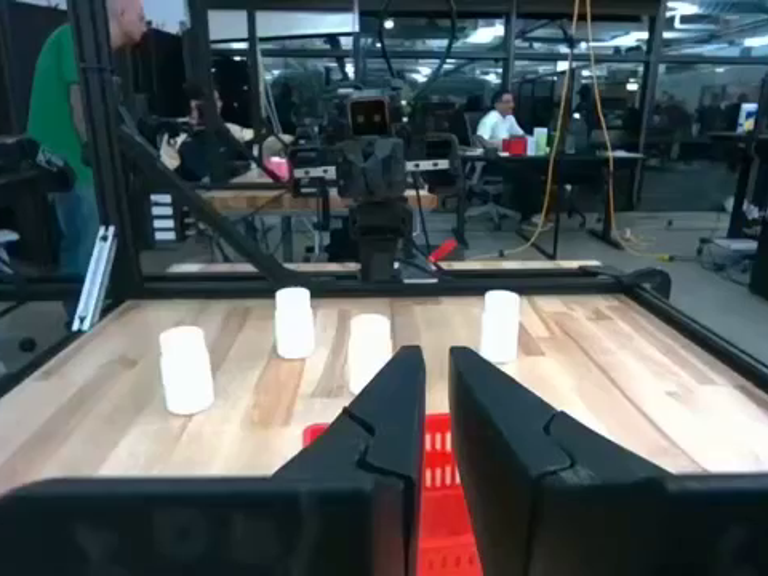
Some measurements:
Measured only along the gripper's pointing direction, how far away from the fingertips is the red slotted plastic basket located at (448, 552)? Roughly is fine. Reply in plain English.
For the fingertips to be even with the red slotted plastic basket located at (448, 552), the arm must advance 0.14 meters.
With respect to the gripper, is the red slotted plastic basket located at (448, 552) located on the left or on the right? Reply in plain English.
To line up with the red slotted plastic basket located at (448, 552), the gripper must shift right.
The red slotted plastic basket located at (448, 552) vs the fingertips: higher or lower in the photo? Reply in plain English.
The red slotted plastic basket located at (448, 552) is lower in the photo.
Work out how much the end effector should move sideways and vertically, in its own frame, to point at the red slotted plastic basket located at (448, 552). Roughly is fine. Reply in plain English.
In the gripper frame, pointing the fingers straight at the red slotted plastic basket located at (448, 552) calls for a shift of 0.02 meters to the right and 0.21 meters down.
